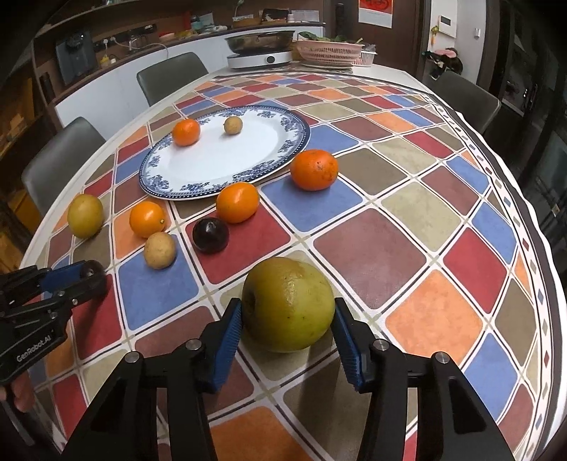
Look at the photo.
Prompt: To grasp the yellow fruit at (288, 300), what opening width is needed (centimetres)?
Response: 4.5

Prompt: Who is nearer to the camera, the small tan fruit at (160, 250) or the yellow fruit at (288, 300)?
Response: yellow fruit

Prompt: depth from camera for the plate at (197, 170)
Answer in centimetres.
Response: 21.7

